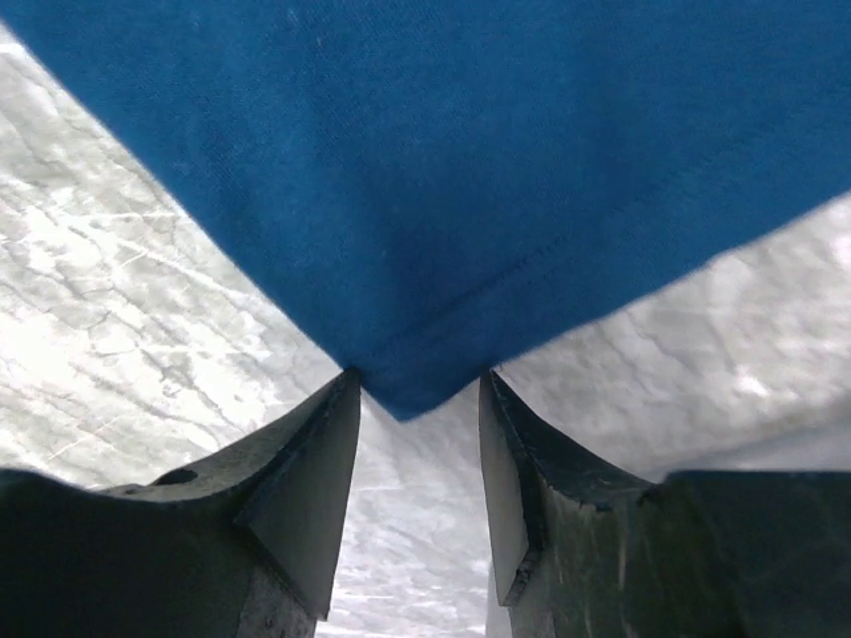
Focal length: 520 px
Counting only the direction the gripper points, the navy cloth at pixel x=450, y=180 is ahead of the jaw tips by 0.5 inches.
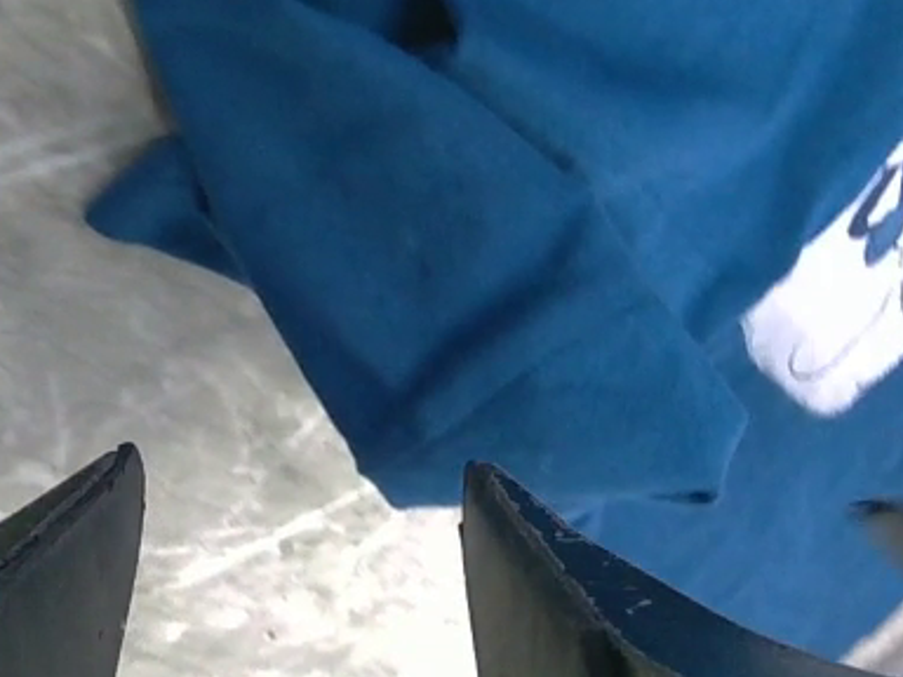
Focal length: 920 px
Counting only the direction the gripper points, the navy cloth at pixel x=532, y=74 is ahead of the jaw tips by 3.2 inches.
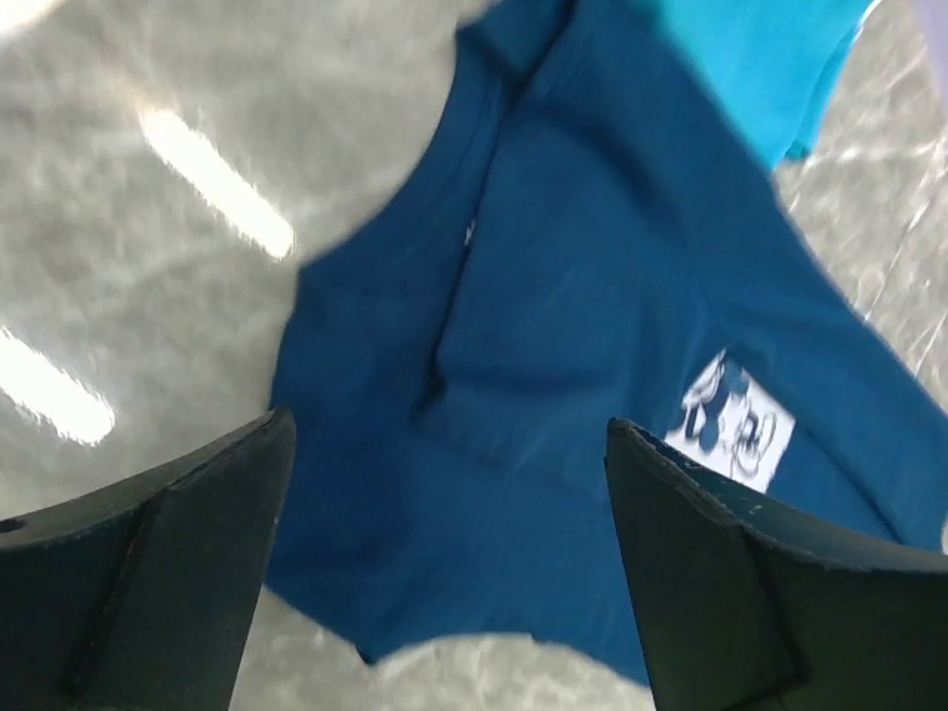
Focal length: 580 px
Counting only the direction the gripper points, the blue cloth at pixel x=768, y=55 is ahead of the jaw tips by 9.9 inches.
